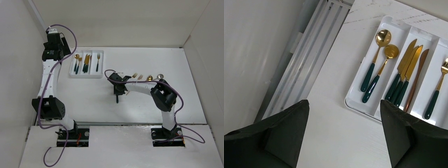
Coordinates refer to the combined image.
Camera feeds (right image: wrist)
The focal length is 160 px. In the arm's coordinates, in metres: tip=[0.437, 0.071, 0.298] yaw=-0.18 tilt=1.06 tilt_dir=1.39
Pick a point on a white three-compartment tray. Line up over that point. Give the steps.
White three-compartment tray: at (356, 103)
Going straight down, the gripper lands at: (347, 109)
Error right in the image ≈ 0.025 m
Error up in the image ≈ 0.016 m
Image right, in the arm's axes = (cos(yaw), sin(yaw)) = (cos(-0.18), sin(-0.18)) = (0.984, -0.179)
Image up, in the arm's axes = (-sin(yaw), cos(yaw)) = (0.179, 0.984)
Move = error right × image right + error up × image up = 0.025 × (0.984, -0.179) + 0.016 × (0.179, 0.984) = (0.027, 0.011) m
New position = tip + move = (0.437, 0.071) + (0.027, 0.011) = (0.464, 0.082) m
Length of the move = √(0.027² + 0.011²) = 0.029 m
Lined up before moving (within 0.02 m)? 0.029 ≥ 0.02, so no
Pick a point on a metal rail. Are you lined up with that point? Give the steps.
Metal rail: at (312, 51)
Going straight down, the gripper lands at: (347, 109)
Error right in the image ≈ -0.102 m
Error up in the image ≈ 0.170 m
Image right, in the arm's axes = (cos(yaw), sin(yaw)) = (cos(-0.18), sin(-0.18)) = (0.984, -0.179)
Image up, in the arm's axes = (-sin(yaw), cos(yaw)) = (0.179, 0.984)
Move = error right × image right + error up × image up = -0.102 × (0.984, -0.179) + 0.170 × (0.179, 0.984) = (-0.070, 0.186) m
New position = tip + move = (0.437, 0.071) + (-0.070, 0.186) = (0.367, 0.257) m
Length of the move = √((-0.070)² + 0.186²) = 0.199 m
Lined up (within 0.02 m)? 0.199 ≥ 0.02, so no
